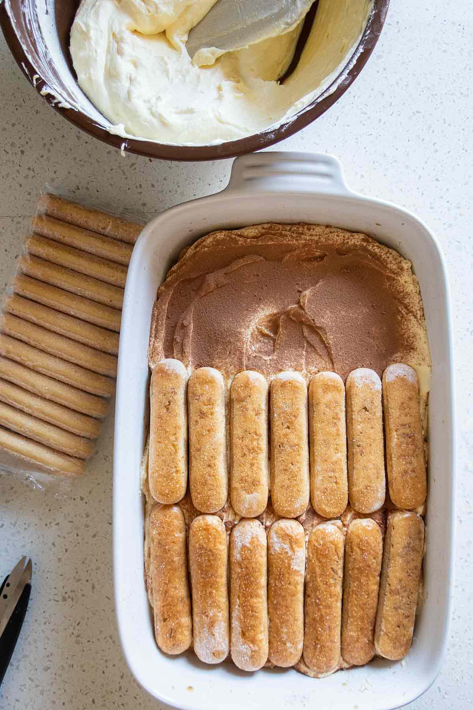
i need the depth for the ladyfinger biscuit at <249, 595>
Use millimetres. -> 634 millimetres
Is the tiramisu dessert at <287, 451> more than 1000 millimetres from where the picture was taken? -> no
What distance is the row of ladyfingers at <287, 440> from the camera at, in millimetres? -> 640 millimetres
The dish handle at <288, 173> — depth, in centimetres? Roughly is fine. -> 63 centimetres
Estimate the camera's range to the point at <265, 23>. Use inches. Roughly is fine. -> 25 inches
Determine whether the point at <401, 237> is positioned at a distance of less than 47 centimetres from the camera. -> no
